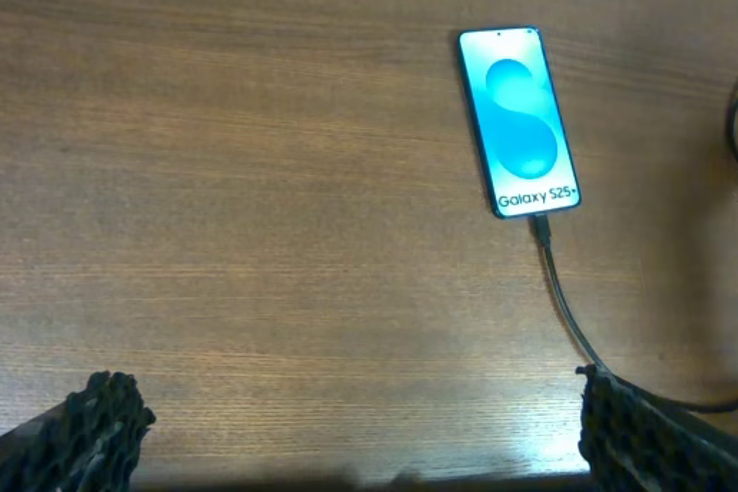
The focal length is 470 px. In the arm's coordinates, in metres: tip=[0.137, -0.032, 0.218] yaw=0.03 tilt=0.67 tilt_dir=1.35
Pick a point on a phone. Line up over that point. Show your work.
Phone: at (532, 182)
Going straight down, the gripper lands at: (297, 345)
Error right in the picture ≈ 0.179 m
Error up in the picture ≈ 0.126 m
Picture right, in the arm's axes = (cos(yaw), sin(yaw)) = (cos(0.03), sin(0.03)) = (1.000, 0.030)
Picture up, in the arm's axes = (-sin(yaw), cos(yaw)) = (-0.030, 1.000)
Move = error right × picture right + error up × picture up = 0.179 × (1.000, 0.030) + 0.126 × (-0.030, 1.000) = (0.175, 0.131) m
Target = tip + move = (0.137, -0.032) + (0.175, 0.131) = (0.312, 0.099) m
Length of the move = √(0.175² + 0.131²) = 0.219 m
Lined up already (within 0.02 m)? 0.219 ≥ 0.02, so no
